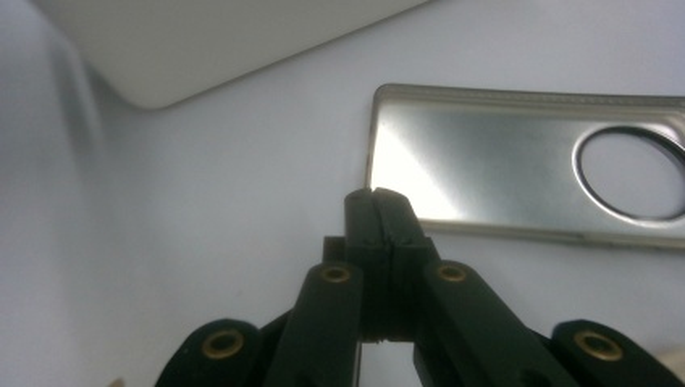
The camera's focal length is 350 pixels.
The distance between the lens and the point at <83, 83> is 0.21 metres.
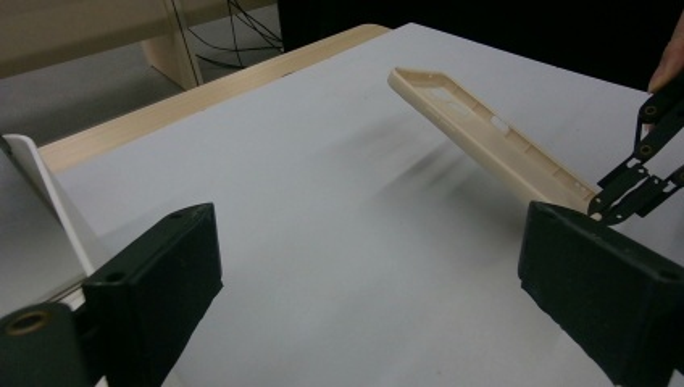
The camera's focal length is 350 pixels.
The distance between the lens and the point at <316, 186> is 0.32 metres.
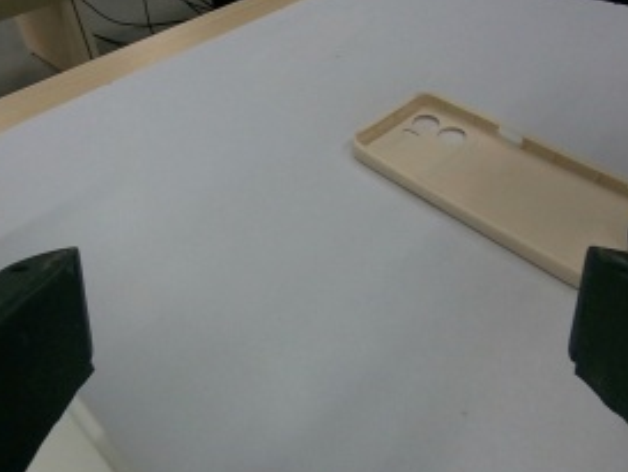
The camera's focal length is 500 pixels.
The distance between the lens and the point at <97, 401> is 0.21 metres.
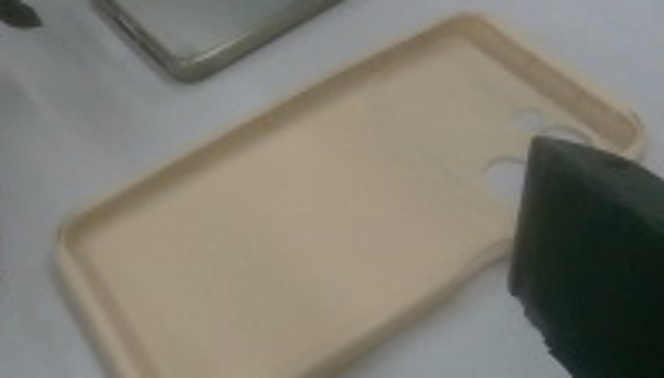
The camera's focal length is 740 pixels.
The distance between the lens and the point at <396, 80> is 0.26 metres.
